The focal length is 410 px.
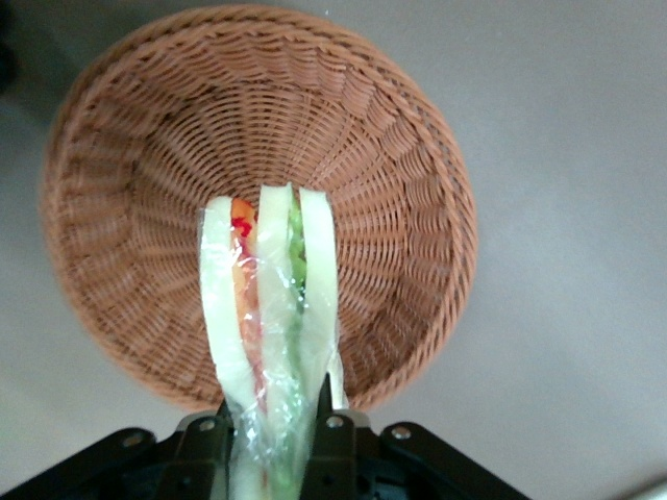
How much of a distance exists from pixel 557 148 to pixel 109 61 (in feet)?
0.969

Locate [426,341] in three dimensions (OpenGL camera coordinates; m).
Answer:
(0.063, -0.059, -0.280)

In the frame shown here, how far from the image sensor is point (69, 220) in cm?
27.7

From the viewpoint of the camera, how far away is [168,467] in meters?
0.090

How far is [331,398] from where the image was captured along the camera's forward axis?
0.138 m

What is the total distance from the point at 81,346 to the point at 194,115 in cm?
24.0

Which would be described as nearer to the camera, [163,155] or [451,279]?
[451,279]

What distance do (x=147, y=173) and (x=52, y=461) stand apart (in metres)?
0.335

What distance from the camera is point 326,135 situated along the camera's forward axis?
281 mm

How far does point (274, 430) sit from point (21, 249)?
0.334 metres

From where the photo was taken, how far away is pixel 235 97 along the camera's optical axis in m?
0.274

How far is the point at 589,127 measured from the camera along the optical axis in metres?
0.280

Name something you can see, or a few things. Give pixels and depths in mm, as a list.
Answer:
- sandwich [269,314]: 126 mm
- basket [137,208]: 305 mm

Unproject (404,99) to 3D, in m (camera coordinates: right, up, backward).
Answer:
(0.039, 0.088, -0.228)

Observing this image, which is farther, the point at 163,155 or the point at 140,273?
the point at 140,273

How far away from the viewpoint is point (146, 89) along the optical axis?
0.255m

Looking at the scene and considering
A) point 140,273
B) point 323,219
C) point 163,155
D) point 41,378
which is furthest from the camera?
point 41,378

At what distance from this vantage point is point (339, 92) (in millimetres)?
261
